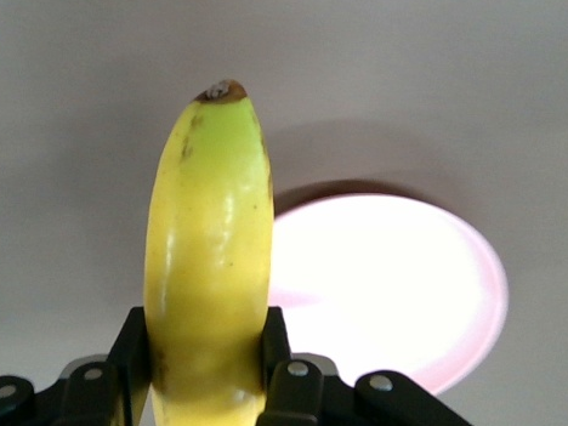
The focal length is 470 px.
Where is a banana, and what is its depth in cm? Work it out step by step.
Position in the image: (211, 215)
Edges: (146, 262), (269, 267)
Size in the image = √((269 − 146)² + (267 − 262)²) = 123 px
Real size ≈ 3.6 cm
Distance from the camera = focal length × real size / size in the image = 470 × 3.6 / 123 = 13.8 cm
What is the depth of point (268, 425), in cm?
8.9
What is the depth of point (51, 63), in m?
0.270
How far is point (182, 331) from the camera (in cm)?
13.3
